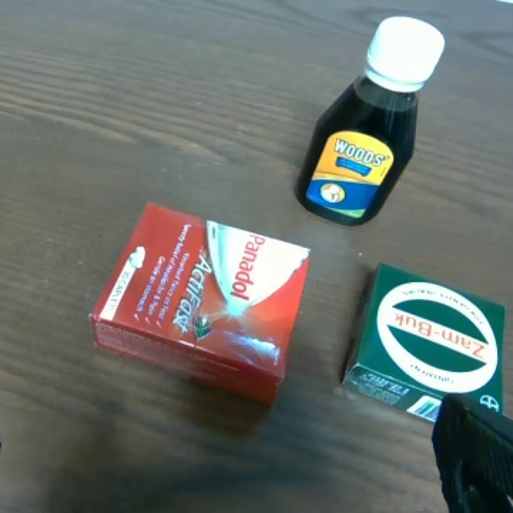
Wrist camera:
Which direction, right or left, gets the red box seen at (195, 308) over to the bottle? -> right
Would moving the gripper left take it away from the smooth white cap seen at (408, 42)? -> Yes
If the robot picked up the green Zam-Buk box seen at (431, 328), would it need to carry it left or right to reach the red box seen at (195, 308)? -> left
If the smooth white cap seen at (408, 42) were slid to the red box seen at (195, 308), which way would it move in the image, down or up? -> down
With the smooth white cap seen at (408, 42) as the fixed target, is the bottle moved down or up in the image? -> up
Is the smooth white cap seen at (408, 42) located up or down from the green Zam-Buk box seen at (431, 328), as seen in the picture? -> up
